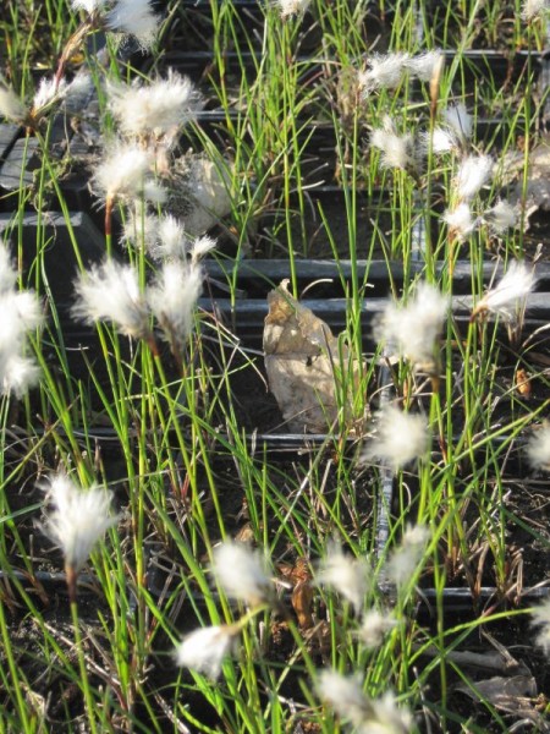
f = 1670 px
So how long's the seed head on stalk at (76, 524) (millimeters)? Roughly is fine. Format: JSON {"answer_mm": 30}
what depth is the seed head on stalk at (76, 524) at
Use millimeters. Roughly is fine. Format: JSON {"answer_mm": 439}
